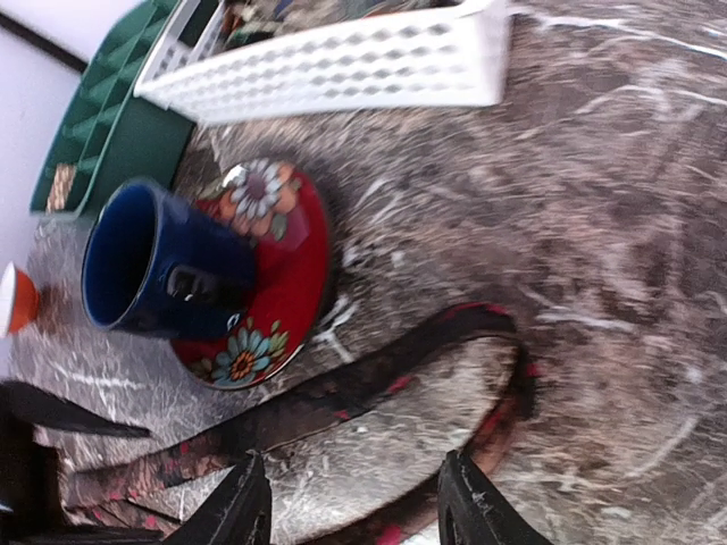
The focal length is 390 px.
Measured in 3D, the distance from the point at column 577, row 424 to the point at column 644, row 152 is fourteen centimetres.
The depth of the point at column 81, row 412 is seventeen centimetres.
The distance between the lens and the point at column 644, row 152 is sixteen centimetres.
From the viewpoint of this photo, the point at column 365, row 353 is twenty-one centimetres away.
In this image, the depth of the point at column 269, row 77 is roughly twenty-three centimetres.
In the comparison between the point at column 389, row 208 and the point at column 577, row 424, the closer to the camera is the point at column 577, row 424.
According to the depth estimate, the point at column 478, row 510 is seven centimetres from the camera.
